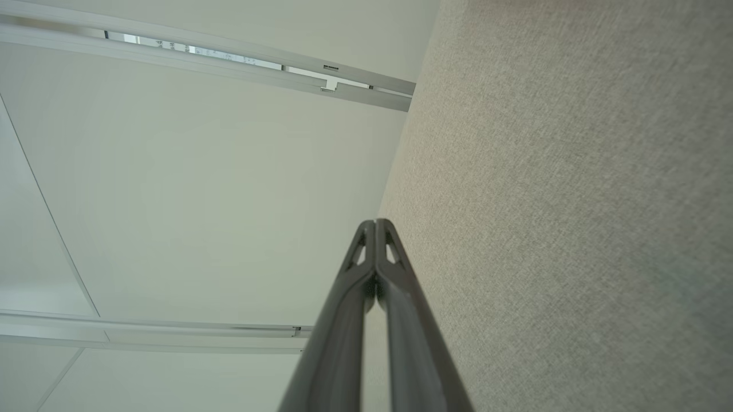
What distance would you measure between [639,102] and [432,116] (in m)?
0.214

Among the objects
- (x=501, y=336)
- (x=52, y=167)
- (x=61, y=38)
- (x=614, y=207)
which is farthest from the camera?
(x=52, y=167)

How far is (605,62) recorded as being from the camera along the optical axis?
0.133m

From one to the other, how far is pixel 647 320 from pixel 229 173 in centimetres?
84.4

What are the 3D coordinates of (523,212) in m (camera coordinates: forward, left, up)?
(0.175, -0.099, -0.005)

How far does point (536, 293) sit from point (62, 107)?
0.999 metres

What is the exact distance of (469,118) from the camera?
240mm

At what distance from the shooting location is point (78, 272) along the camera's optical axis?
2.930 feet

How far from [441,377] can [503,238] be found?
158 millimetres

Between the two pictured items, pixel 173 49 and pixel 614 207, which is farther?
pixel 173 49

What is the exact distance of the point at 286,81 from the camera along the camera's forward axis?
2.206 feet

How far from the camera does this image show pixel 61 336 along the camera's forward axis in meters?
1.020

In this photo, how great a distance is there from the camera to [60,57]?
58.7cm

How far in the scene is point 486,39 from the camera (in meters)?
0.231

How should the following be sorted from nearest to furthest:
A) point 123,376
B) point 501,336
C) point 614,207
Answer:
point 614,207, point 501,336, point 123,376

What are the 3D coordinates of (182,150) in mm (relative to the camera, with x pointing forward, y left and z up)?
(731, 480, 141)

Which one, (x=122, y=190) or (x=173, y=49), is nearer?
(x=173, y=49)

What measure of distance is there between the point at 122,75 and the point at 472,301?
2.767 ft

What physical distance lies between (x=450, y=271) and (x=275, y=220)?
73.1 centimetres

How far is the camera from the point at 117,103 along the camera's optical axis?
2.143ft

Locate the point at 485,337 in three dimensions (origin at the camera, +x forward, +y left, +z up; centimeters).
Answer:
(19.7, -8.5, -9.5)

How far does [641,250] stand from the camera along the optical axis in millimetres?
115

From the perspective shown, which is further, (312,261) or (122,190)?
(312,261)
